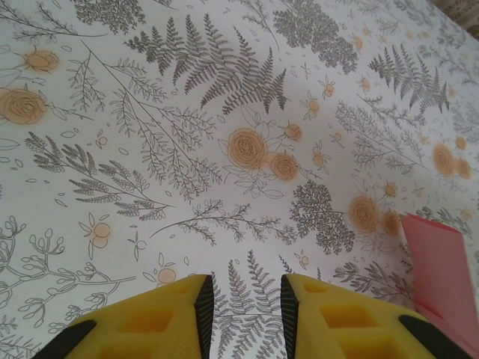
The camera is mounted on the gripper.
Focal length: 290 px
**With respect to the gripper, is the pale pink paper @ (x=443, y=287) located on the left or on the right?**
right

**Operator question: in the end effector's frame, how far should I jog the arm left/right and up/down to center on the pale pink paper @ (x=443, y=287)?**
right 187 millimeters / down 138 millimeters

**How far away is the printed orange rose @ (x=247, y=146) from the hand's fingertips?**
190 millimeters

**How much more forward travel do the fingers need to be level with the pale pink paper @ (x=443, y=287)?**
132 millimeters

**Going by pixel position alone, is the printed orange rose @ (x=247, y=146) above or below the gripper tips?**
above

